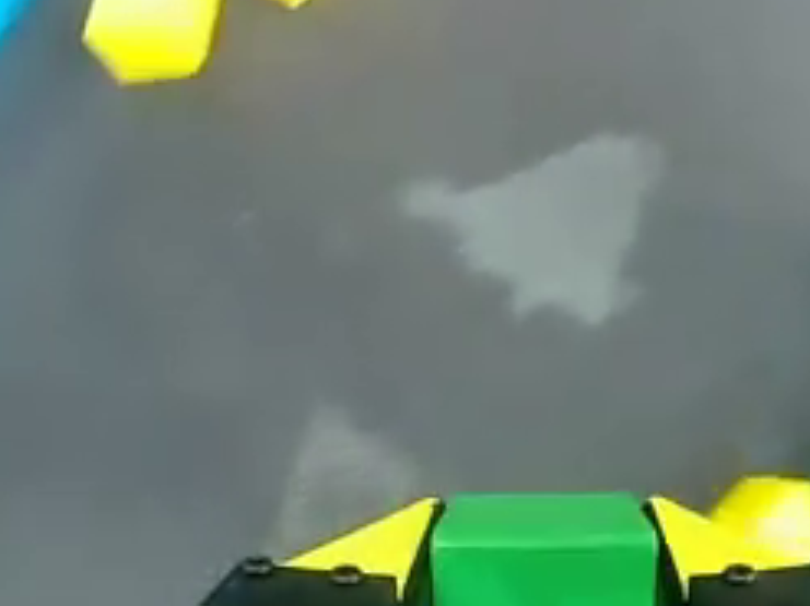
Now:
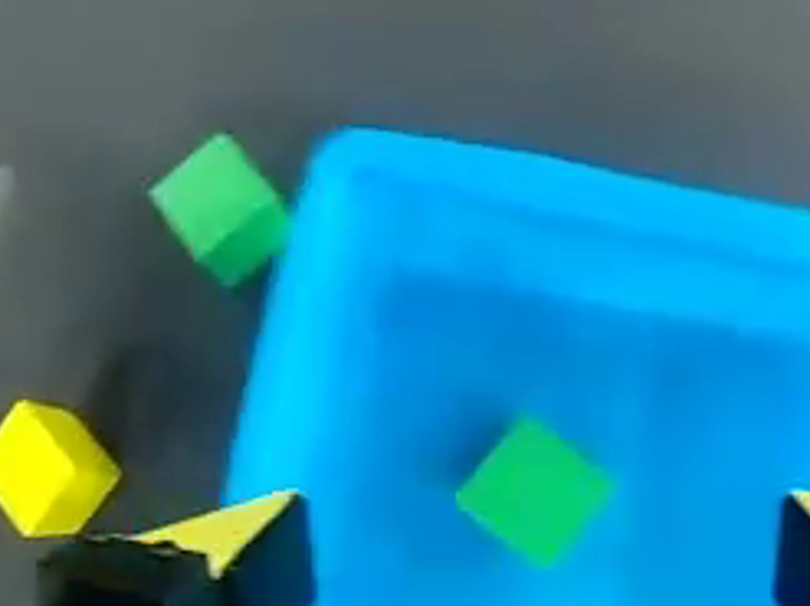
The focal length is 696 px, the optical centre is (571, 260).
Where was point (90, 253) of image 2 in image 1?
[793, 296]
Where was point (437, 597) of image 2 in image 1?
out of view
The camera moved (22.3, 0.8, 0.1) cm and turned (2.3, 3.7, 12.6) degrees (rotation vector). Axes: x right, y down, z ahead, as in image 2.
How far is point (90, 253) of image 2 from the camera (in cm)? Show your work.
In image 1: (793, 296)
Lens distortion: too large to triangulate
Estimated depth: about 20.1 cm
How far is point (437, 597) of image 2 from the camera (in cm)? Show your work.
In image 1: out of view, so can't triangulate
Estimated depth: about 17.9 cm
